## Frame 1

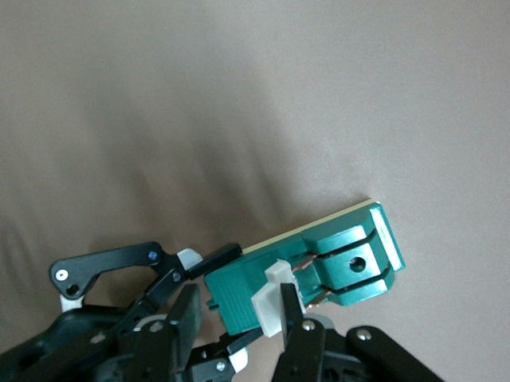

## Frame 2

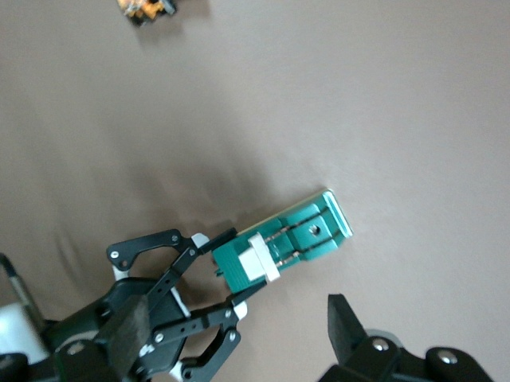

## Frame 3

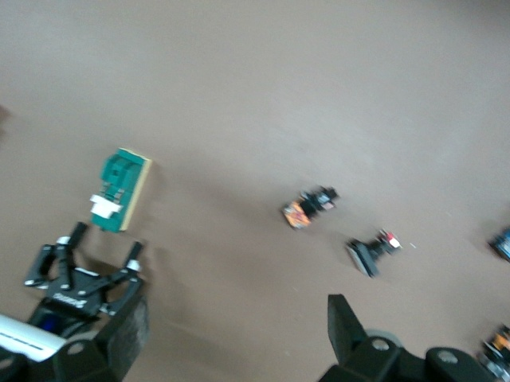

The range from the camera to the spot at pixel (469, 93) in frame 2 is 277 mm.
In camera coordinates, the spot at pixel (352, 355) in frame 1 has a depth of 103 mm.
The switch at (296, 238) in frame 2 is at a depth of 250 mm.
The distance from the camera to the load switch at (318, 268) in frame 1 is 177 mm.
